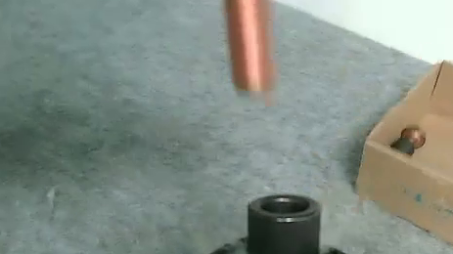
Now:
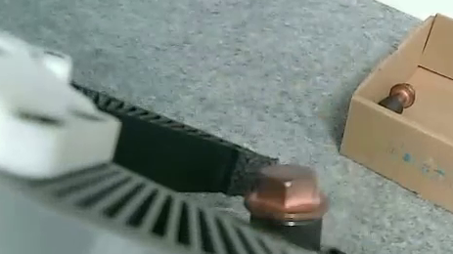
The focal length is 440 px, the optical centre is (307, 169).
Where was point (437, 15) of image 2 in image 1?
[444, 62]
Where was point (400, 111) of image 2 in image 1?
[411, 152]
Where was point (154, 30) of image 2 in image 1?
[179, 81]
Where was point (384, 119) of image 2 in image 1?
[395, 162]
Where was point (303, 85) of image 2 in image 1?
[319, 129]
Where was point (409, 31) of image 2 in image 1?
[418, 77]
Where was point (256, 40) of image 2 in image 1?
[274, 87]
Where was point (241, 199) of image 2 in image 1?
hidden
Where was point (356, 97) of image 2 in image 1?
[369, 141]
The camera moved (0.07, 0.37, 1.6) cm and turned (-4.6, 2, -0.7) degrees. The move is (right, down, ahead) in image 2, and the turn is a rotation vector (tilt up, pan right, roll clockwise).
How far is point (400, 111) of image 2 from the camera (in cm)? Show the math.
In image 1: (411, 152)
Lens distortion: small
Without the rotation = (411, 152) rotated by (4.6, -2, 0.7) degrees = (396, 118)
Parallax in y = 118 - 111 = 7 px, too small to triangulate
Depth by eye: about 32.8 cm
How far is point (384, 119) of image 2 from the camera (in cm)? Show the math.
In image 1: (395, 162)
Lens distortion: small
Without the rotation = (395, 162) rotated by (4.6, -2, 0.7) degrees = (380, 128)
Parallax in y = 128 - 119 = 9 px, too small to triangulate
Depth by eye: about 26.3 cm
